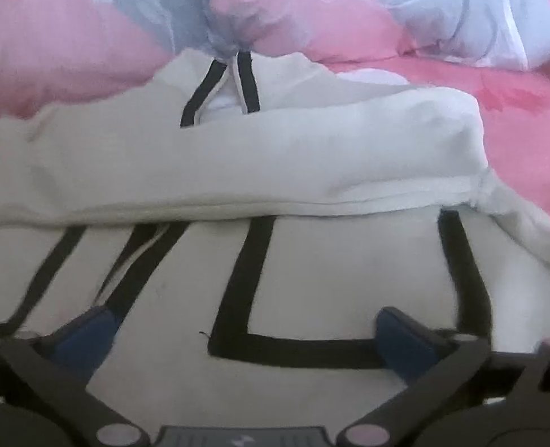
The surface at (85, 220) and the surface at (9, 99): how much farther off is the second one? Report lengths in mm. A rough figure will do. Answer in a sentence.
Answer:
Subtracting the depth of the surface at (85, 220) from that of the surface at (9, 99) gives 217mm.
Is distance camera to the surface at (55, 350) smaller than 50mm?
Answer:
no
closer to camera: the surface at (541, 111) or the surface at (357, 438)? Answer in a sentence.
Answer:
Checking the surface at (541, 111) against the surface at (357, 438), the one with less depth is the surface at (357, 438).
Give me the direct distance from the surface at (9, 99) to the surface at (206, 76). Report lengths in mm. A rough figure will do. Answer in a sentence.
Answer:
As the crow flies, the surface at (9, 99) to the surface at (206, 76) is 259mm.
What's the distance from my viewpoint to the surface at (283, 61)? Report lengths in mm. A rough figure will do. Answer in a sentence.
Answer:
The surface at (283, 61) sits 401mm from the camera.
Check whether the distance from the camera to the surface at (206, 76) exceeds 180mm.
Answer:
yes
